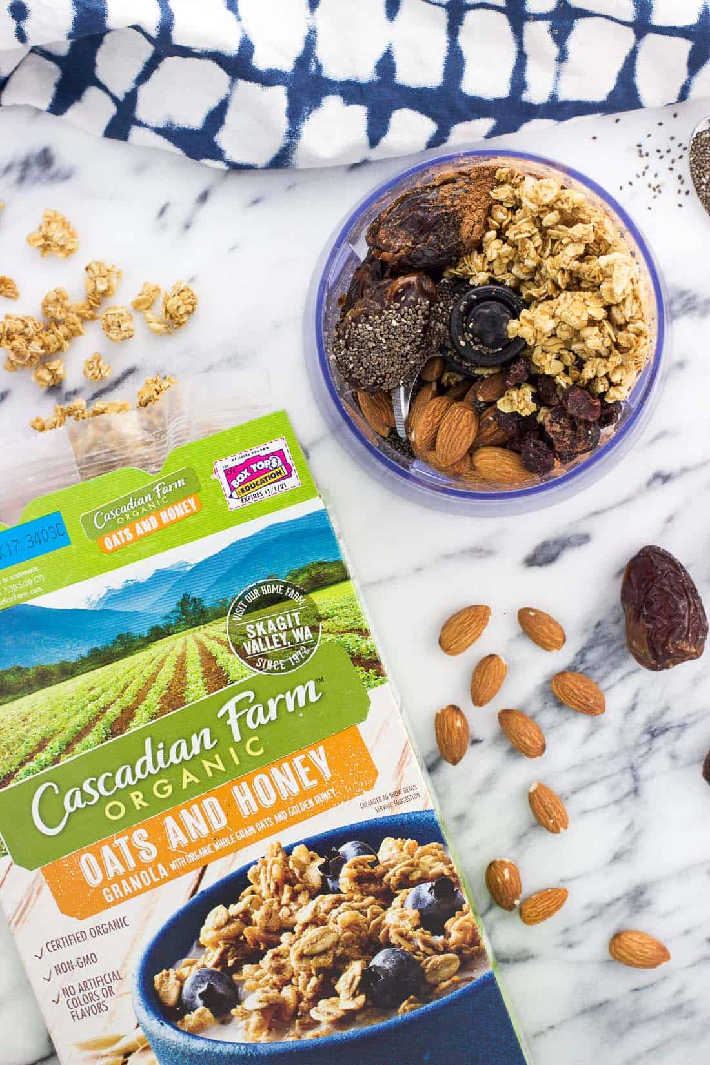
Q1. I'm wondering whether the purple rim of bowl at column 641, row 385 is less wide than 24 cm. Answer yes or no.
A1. yes

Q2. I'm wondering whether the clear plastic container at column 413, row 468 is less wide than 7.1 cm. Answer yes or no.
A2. no

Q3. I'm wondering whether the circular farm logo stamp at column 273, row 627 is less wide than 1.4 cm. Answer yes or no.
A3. no

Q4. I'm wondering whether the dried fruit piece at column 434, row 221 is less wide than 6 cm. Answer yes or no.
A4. yes

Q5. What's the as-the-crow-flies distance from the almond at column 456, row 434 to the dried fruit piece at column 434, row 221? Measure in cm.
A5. 7.5 cm

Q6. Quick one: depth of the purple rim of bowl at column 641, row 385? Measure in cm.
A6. 45.7 cm

